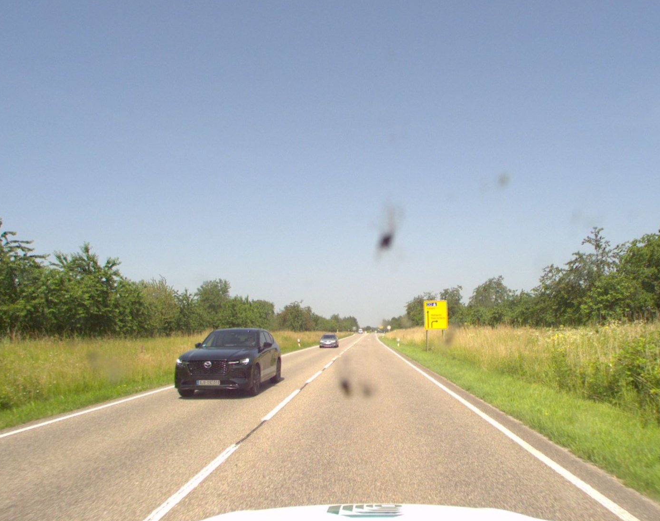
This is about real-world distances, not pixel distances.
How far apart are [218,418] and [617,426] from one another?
21.4 ft

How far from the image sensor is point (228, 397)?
1104 centimetres

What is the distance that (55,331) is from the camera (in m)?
33.1

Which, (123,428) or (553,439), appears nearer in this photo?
(553,439)

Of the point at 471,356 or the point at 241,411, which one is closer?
the point at 241,411

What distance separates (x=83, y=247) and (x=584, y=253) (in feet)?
119

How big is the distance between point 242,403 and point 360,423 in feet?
11.5

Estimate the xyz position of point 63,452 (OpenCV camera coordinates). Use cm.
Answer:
(-354, 253, 605)

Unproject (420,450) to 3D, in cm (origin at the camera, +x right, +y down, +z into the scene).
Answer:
(116, 239, 553)

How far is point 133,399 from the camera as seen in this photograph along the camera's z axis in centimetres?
1096

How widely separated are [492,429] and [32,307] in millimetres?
28495

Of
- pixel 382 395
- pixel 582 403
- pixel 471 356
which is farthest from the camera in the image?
pixel 471 356

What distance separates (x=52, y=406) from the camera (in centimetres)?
1005

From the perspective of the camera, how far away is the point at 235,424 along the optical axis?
7.66m

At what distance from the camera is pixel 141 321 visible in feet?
147

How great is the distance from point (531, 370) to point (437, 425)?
640 cm

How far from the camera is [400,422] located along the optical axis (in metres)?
7.41

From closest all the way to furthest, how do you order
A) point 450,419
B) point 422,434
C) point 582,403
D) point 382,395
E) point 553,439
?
1. point 553,439
2. point 422,434
3. point 450,419
4. point 582,403
5. point 382,395

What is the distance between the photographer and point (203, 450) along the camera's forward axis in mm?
5884

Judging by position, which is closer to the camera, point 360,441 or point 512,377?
point 360,441

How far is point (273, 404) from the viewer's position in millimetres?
9633

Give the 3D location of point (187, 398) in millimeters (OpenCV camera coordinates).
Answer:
(-3424, 3317, 10993)

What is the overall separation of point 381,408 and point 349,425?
169 centimetres
